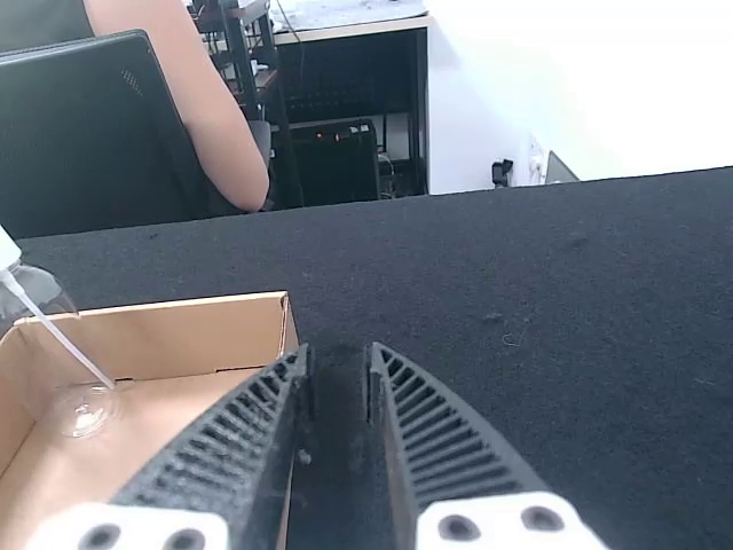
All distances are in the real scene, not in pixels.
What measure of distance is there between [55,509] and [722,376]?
31.3cm

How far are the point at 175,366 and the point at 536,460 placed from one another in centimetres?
19.0

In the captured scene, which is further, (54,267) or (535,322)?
(54,267)

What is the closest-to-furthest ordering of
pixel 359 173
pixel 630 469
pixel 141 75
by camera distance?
1. pixel 630 469
2. pixel 141 75
3. pixel 359 173

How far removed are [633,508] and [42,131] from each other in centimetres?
55.5

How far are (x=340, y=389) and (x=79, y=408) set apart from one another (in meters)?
0.137

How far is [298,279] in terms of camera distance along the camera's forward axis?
34.7cm

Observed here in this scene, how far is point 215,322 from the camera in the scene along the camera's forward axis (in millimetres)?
264

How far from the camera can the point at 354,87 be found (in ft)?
4.627

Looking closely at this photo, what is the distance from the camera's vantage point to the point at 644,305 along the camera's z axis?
281 mm

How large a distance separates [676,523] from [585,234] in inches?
7.28

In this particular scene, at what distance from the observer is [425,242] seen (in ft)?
1.168

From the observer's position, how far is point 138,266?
0.392 metres

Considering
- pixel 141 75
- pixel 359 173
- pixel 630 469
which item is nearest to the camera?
pixel 630 469

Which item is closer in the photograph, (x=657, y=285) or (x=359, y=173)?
(x=657, y=285)

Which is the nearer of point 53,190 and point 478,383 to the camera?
point 478,383

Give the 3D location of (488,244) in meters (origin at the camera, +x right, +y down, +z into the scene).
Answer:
(0.086, -0.017, 0.343)

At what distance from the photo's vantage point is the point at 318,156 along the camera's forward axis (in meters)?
1.359

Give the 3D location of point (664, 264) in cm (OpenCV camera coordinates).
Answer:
(17.7, -0.4, 30.1)

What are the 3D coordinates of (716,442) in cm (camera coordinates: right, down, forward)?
(14.9, 7.1, 21.6)

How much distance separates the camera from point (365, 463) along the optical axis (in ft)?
0.770

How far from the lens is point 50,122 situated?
1.625 ft

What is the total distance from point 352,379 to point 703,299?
19.1 cm
